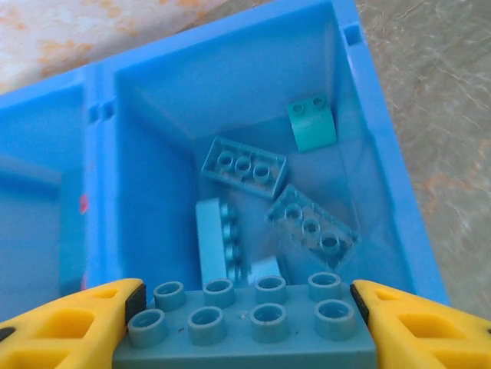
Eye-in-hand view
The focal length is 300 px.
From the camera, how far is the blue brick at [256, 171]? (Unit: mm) The blue brick at [256, 171] sits about 238 millimeters away.
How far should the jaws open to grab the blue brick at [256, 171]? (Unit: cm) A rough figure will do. Roughly 3 centimeters.
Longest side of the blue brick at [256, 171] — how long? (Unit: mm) close to 65 millimeters
